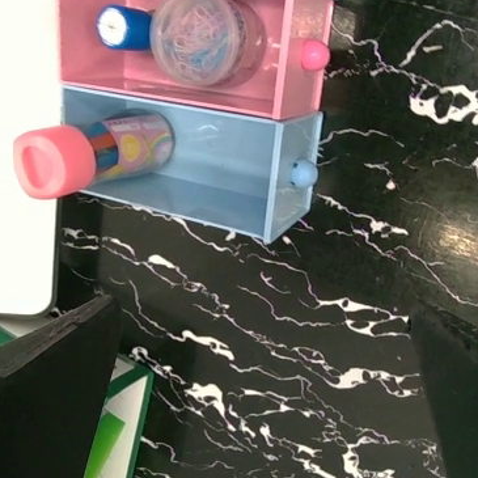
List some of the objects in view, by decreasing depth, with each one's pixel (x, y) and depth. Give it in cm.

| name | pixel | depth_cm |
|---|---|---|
| blue drawer | [244, 174] | 38.9 |
| small blue bottle | [118, 26] | 32.3 |
| pink-capped bottle | [62, 160] | 29.7 |

